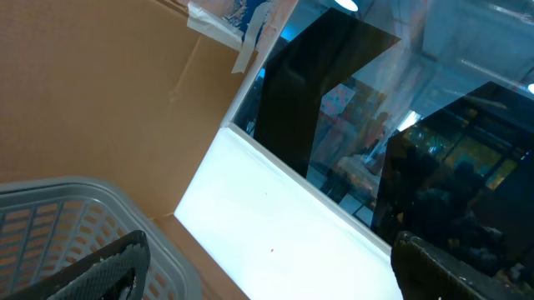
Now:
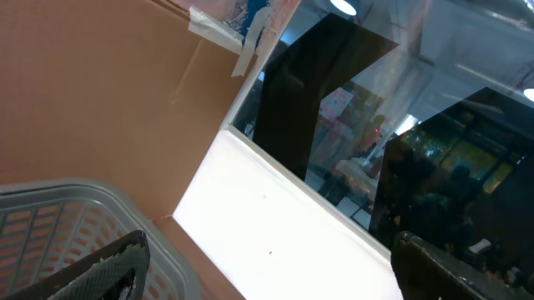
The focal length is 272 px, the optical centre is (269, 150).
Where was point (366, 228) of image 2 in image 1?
[368, 225]
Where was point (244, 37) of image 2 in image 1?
[243, 33]
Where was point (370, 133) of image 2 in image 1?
[373, 130]
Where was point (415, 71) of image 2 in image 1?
[418, 67]
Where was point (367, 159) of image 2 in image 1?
[369, 156]
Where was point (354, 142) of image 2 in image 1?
[356, 139]
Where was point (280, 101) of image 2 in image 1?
[281, 98]
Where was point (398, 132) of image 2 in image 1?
[400, 129]
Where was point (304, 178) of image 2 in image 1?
[306, 176]
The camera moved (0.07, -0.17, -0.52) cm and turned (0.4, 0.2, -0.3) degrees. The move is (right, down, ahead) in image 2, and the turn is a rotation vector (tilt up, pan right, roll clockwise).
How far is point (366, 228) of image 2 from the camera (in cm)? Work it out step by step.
Same point in image 1: (368, 225)
Lens distortion: small
Without the rotation = (368, 225) rotated by (-0.4, -0.2, 0.3) degrees = (367, 227)
Parallax in x = 367 - 366 = 1 px, too small to triangulate
Depth ≈ 68.4 cm
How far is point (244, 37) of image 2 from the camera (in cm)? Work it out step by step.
Same point in image 1: (243, 33)
Lens distortion: small
Without the rotation = (243, 33) rotated by (-0.4, -0.2, 0.3) degrees = (243, 35)
Parallax in y = 35 - 37 = -2 px, too small to triangulate
Depth ≈ 68.7 cm
